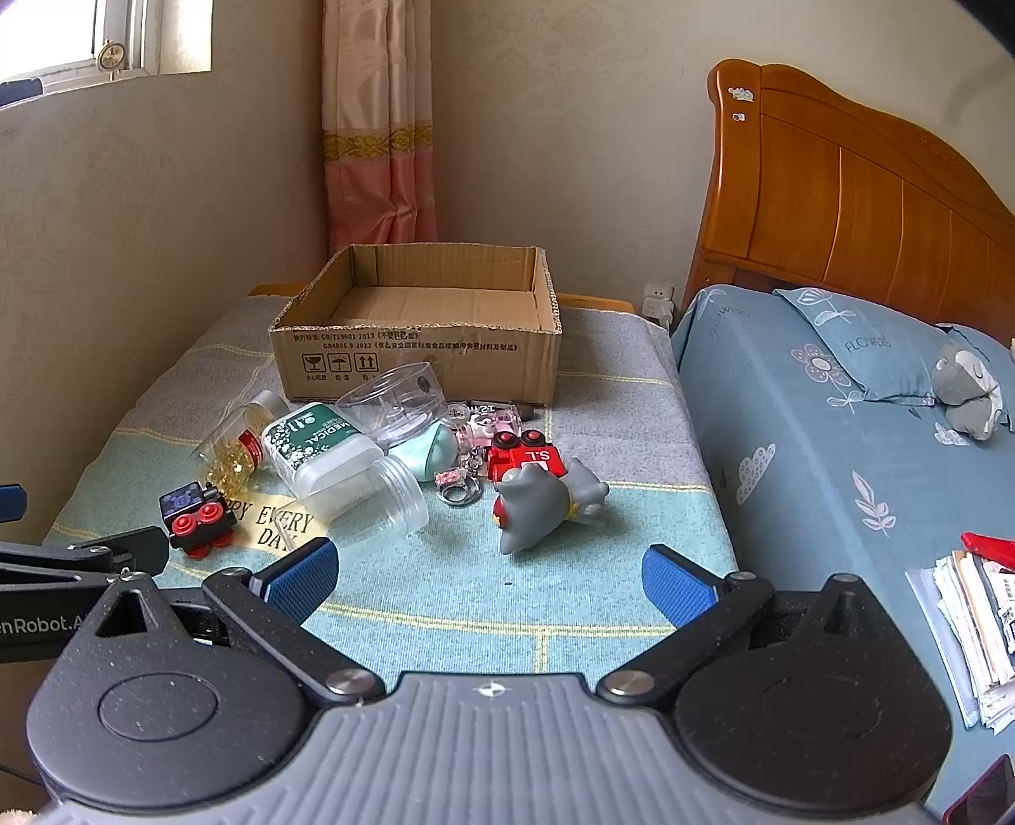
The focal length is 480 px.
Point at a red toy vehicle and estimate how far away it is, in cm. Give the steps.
Location: (530, 448)
Endpoints: (487, 457), (557, 451)
Apparent size = √((557 - 487)² + (457 - 451)²) = 70 px
Actual size ≈ 5.1 cm
Distance = focal length × actual size / apparent size = 480 × 5.1 / 70 = 35.0 cm
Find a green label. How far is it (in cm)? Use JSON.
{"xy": [311, 431], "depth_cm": 32.6}
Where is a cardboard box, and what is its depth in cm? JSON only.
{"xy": [474, 310], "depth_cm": 54.4}
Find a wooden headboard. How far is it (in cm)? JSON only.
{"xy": [826, 190], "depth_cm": 85.6}
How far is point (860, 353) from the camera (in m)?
0.728
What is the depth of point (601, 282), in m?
1.276
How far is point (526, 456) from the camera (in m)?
0.336
